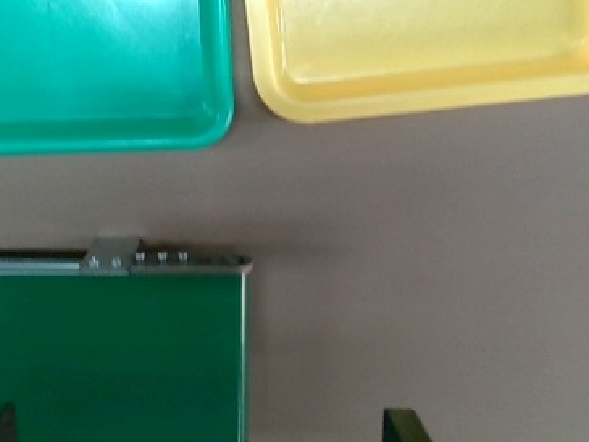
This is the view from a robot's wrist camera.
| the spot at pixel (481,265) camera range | 50.6 cm. |
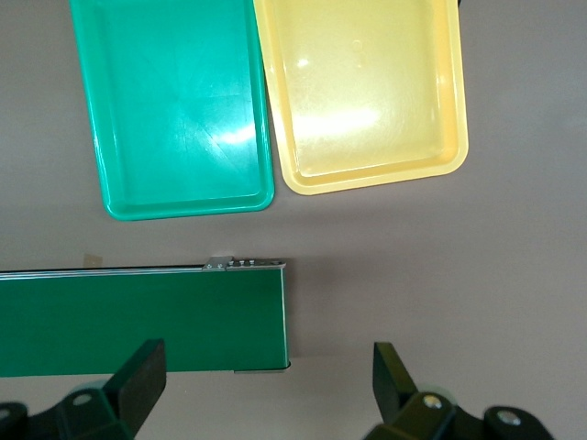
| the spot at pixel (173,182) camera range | 53.6 cm. |
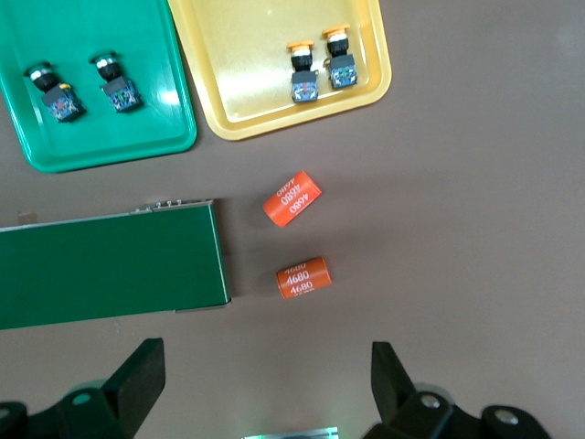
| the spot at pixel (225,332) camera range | 61.1 cm. |
